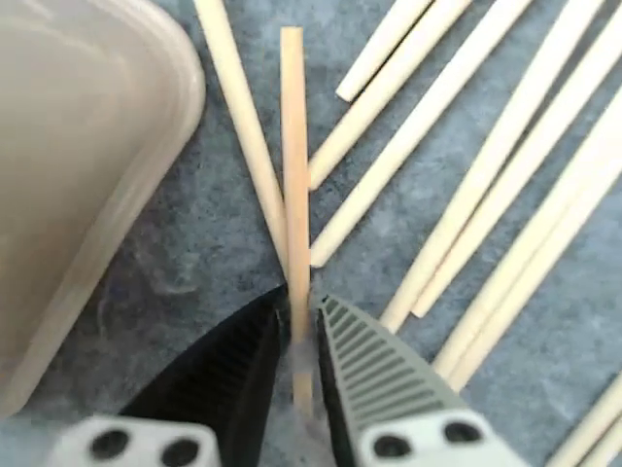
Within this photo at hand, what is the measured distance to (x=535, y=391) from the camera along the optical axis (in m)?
0.128

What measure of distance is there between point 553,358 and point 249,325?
8.5 centimetres

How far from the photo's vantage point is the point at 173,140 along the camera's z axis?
0.104 metres

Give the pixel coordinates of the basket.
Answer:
(67, 175)

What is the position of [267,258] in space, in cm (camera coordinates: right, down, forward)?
(-1.2, 0.7, 12.0)

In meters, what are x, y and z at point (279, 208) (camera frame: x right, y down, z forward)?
(-0.008, -0.006, 0.112)

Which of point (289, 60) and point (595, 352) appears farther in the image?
point (595, 352)

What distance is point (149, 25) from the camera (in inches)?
3.79

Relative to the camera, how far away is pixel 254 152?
0.348ft

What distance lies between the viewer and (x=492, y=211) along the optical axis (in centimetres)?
10.7

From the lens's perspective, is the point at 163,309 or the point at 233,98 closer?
the point at 233,98

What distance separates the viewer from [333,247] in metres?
0.112

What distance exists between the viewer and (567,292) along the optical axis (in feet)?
0.382

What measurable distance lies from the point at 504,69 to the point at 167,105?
76mm

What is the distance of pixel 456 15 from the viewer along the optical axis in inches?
3.69

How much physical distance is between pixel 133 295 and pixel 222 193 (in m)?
0.042

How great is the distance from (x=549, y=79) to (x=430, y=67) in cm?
2.6
